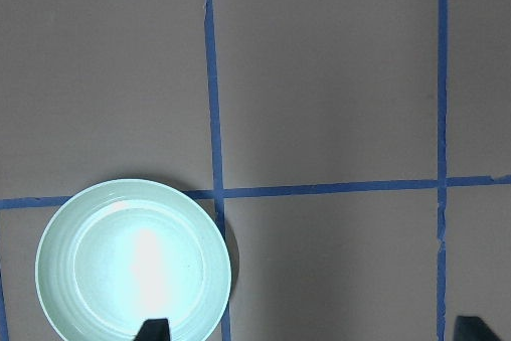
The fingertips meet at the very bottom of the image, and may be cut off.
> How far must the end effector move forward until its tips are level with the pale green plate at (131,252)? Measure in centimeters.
Something like 32.3 centimeters.
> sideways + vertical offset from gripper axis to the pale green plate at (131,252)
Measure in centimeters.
Shift 17.0 centimeters left and 6.6 centimeters down.
